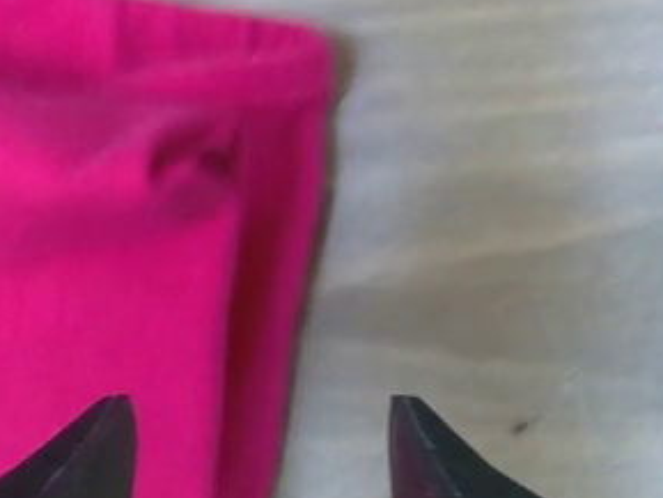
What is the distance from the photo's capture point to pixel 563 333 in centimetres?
21.0

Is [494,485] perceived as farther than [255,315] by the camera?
No

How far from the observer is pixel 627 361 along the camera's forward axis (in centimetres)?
20.8

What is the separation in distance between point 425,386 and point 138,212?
0.09 m

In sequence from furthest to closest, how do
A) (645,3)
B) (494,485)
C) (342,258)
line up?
(342,258) → (645,3) → (494,485)

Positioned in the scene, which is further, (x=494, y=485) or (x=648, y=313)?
(x=648, y=313)

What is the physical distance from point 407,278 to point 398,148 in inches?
1.21

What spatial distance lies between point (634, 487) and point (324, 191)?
0.10m

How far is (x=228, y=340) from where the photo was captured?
0.674 feet

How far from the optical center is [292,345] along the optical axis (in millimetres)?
223

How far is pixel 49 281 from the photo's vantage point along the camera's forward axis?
206mm

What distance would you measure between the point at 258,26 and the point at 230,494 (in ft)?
0.37

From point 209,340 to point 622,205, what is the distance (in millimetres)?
96

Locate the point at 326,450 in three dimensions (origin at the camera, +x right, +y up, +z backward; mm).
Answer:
(-1, -51, -225)

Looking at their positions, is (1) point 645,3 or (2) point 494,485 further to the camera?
(1) point 645,3

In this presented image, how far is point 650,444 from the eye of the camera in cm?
20.9

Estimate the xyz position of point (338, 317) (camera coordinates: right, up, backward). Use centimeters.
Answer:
(0.2, -1.7, -22.0)

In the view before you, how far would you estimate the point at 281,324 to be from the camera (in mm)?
215

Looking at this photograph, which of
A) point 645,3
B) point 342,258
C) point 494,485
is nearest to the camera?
point 494,485

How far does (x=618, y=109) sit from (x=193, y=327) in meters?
0.10

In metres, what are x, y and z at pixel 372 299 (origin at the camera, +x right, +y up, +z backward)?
(0.010, -0.012, -0.217)

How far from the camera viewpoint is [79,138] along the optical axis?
16.6 centimetres

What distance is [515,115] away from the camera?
0.672 ft
